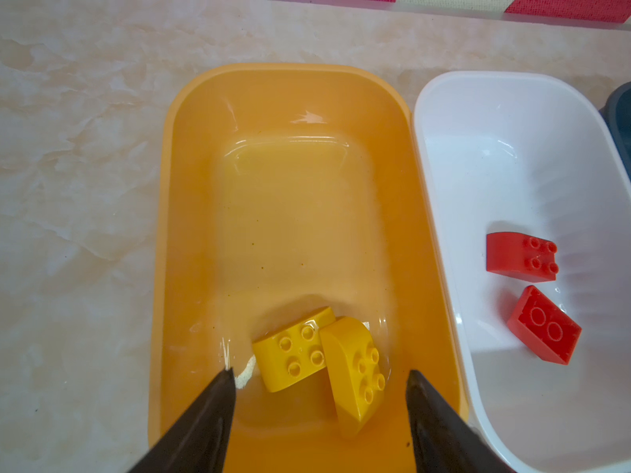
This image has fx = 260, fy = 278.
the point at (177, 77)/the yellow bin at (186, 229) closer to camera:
the yellow bin at (186, 229)
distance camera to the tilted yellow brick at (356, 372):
16.8 cm
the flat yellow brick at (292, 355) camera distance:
18.0 cm
